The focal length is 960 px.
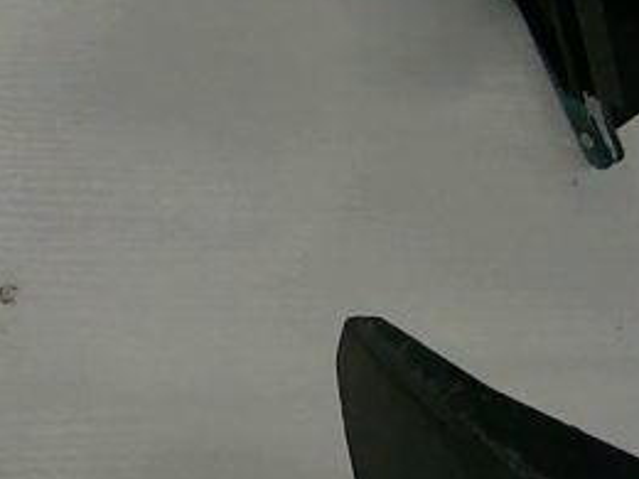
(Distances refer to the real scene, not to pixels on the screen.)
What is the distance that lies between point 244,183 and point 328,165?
1.11 inches

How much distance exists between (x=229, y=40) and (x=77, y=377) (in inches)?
4.70

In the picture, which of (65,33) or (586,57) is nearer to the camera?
(586,57)

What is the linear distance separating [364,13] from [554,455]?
24.2 cm

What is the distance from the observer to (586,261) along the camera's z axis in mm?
350

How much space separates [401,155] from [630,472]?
241 millimetres

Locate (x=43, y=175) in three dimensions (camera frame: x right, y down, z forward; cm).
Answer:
(-8.7, -2.0, 29.5)

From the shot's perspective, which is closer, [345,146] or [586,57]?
[586,57]

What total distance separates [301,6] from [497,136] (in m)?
0.080

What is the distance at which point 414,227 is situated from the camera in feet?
1.087

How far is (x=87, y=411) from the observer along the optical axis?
0.308 meters

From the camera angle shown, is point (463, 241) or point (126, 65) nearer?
point (126, 65)

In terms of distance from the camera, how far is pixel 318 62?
31.6cm

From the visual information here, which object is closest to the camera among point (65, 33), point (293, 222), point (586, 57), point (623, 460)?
point (623, 460)

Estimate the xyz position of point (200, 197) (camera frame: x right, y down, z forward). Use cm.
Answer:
(-3.9, -1.4, 31.0)

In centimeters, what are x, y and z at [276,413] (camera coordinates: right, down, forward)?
(-1.5, 5.8, 32.6)

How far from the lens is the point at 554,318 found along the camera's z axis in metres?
0.349

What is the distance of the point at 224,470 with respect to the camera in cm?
32.3

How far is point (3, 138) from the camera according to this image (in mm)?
291

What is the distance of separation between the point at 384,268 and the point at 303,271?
0.091ft

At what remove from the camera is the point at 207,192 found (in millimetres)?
311

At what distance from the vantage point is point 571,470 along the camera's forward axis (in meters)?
0.090

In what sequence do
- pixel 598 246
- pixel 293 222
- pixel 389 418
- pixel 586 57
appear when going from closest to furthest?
pixel 389 418, pixel 586 57, pixel 293 222, pixel 598 246
